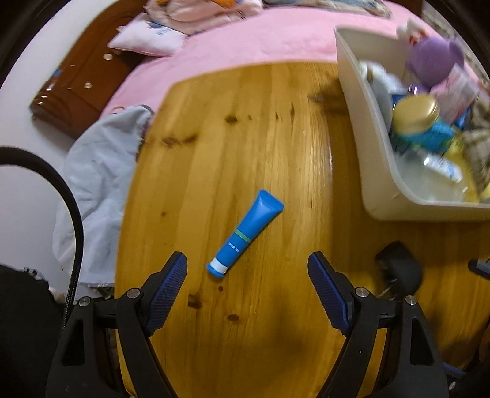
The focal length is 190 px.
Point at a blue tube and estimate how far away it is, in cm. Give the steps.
Location: (245, 234)
Edge pixels: (217, 277), (274, 196)
Size in the image = sqrt((274 - 217)**2 + (277 - 196)**2) = 99 px
True size ~ 9.7 cm
Distance from the camera = focal length * true size / size in the image = 190 * 9.7 / 99 = 18.6 cm
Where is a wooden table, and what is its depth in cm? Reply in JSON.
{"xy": [232, 147], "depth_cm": 21.8}
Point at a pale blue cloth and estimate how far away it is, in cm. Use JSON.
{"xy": [101, 171], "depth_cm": 41.1}
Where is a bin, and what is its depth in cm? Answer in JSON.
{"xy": [367, 122], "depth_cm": 12.0}
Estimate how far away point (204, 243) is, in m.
0.196
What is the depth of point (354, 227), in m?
0.157
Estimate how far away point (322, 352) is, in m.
0.131
